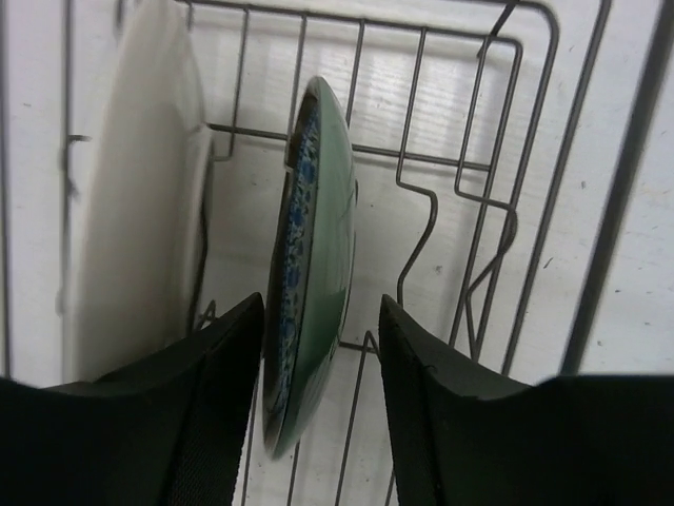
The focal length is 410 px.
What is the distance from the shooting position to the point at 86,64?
249 millimetres

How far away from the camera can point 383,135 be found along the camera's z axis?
0.769 feet

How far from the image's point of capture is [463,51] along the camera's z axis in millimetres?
221

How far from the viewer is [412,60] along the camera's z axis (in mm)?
225

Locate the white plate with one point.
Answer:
[137,200]

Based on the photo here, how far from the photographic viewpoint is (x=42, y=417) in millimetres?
43

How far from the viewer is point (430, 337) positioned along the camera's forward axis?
0.104 m

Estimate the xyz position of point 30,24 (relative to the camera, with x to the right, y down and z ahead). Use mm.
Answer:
(-187, -142, 248)

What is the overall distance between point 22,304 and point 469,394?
1.085ft

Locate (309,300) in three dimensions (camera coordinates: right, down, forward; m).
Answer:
(-0.008, 0.012, 0.123)

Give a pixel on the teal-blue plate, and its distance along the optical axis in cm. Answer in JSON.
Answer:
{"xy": [316, 242], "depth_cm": 12.2}

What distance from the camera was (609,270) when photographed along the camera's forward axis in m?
0.233

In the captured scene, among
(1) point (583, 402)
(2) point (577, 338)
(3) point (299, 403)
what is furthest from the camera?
(2) point (577, 338)

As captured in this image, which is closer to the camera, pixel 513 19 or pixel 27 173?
pixel 513 19

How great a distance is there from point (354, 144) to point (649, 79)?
15.7cm

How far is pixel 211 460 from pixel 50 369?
0.911 feet

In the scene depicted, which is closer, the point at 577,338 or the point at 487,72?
the point at 487,72

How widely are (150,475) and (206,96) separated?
22.5cm

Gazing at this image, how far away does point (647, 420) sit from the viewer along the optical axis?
0.032 meters
